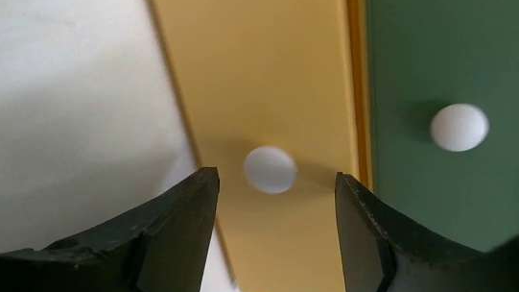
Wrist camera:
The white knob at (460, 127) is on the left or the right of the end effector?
right
